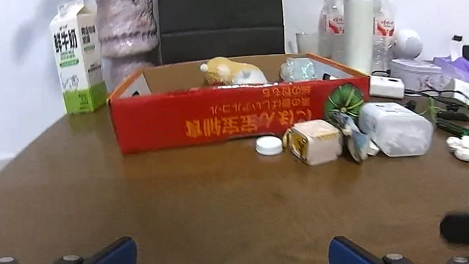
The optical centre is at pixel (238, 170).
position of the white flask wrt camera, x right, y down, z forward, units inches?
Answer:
(9.8, -11.2, 20.6)
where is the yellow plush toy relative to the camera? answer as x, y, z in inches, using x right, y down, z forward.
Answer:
(-0.4, -6.1, 19.0)
